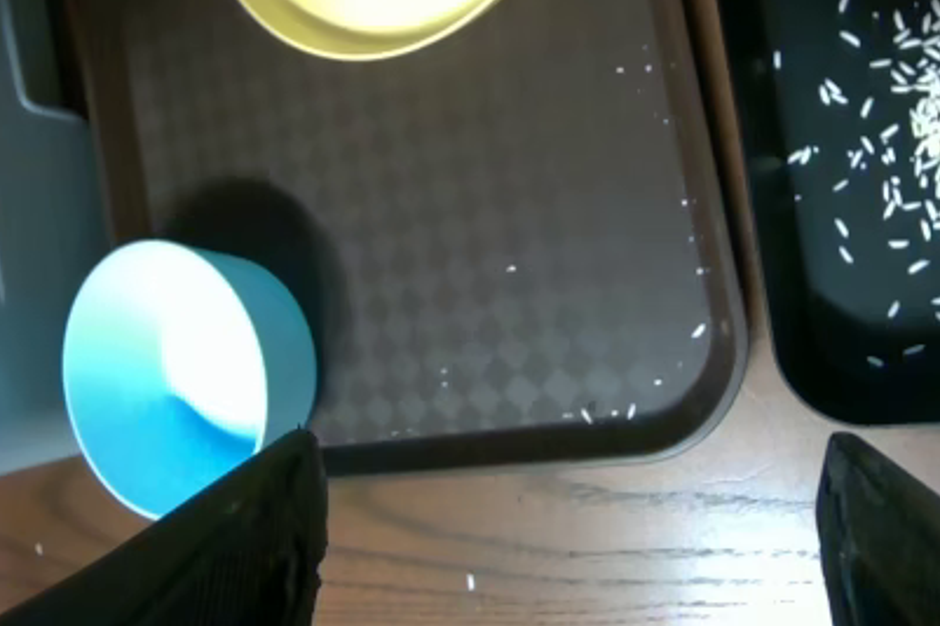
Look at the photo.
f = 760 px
how much further forward from the jaw tips to the blue bowl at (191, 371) 0.231 meters
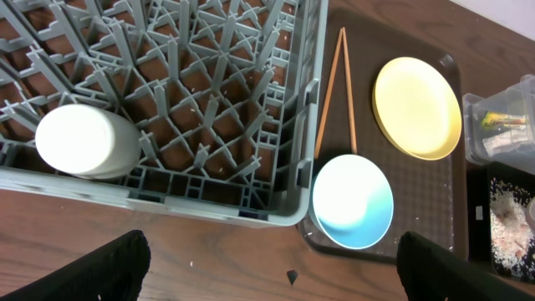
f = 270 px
how much further forward from the jaw tips to the light-blue bowl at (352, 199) 0.250 meters
